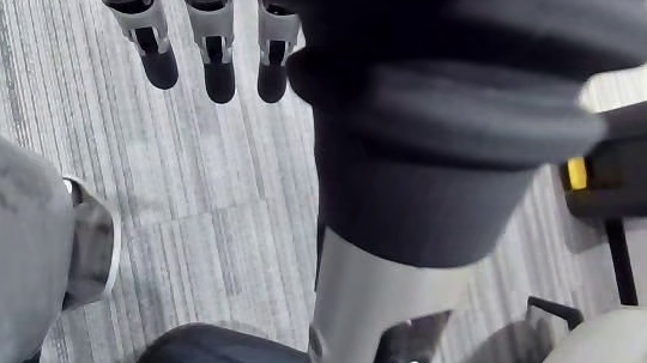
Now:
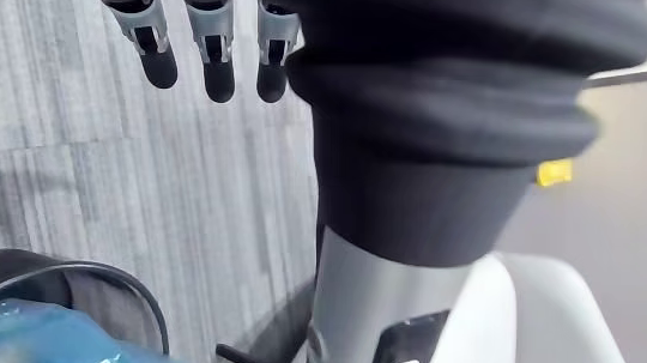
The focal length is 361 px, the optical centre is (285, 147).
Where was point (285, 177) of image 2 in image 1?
hidden
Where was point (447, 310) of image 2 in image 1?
on the gripper
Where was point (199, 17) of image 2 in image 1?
on the gripper
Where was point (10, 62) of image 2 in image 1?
[156, 133]
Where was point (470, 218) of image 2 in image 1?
on the gripper
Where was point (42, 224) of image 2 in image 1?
[189, 301]
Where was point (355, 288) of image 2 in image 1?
on the gripper
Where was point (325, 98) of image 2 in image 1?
on the gripper
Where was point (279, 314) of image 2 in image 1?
out of view
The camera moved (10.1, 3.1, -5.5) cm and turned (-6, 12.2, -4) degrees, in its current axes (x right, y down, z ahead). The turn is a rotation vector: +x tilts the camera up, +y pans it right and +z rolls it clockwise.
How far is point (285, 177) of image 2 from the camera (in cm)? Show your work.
Match in image 1: hidden, so can't triangulate
Depth ≈ 83.8 cm
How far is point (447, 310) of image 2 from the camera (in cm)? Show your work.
Match in image 1: it moves with the camera, so can't triangulate
Depth ≈ 7.8 cm
